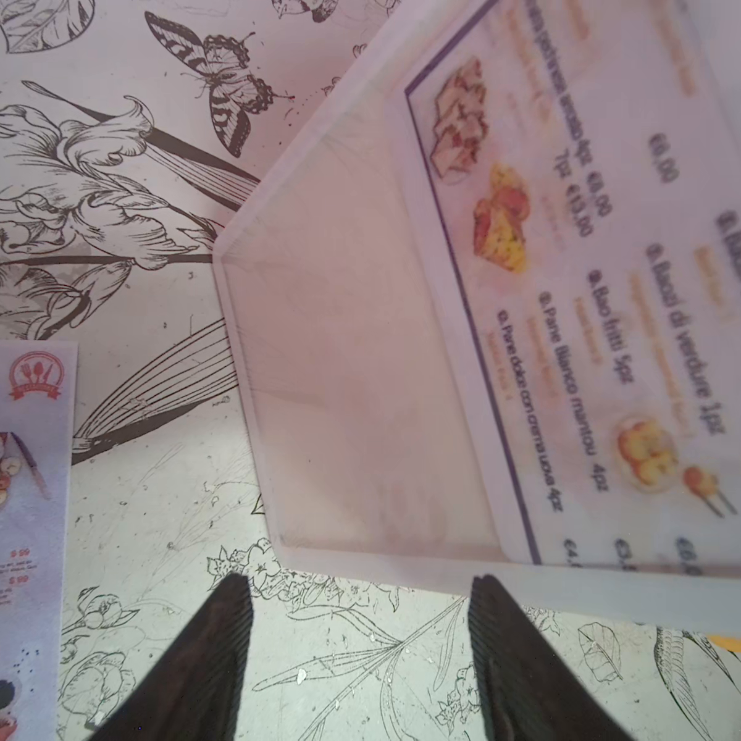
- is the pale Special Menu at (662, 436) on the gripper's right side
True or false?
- true
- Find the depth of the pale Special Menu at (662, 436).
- 0.087 m
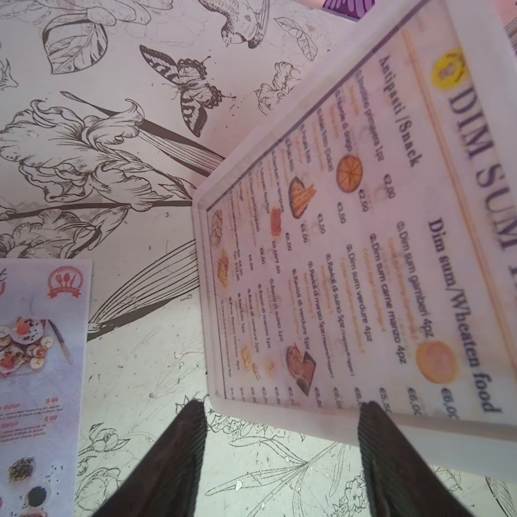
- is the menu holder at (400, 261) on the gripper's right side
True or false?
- true
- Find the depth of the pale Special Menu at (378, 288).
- 0.121 m
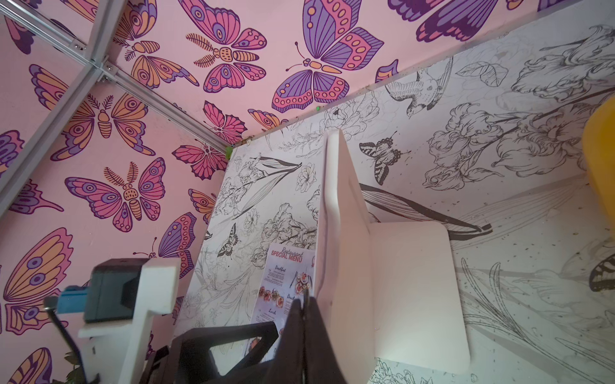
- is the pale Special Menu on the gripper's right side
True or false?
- false
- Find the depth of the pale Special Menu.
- 0.403 m
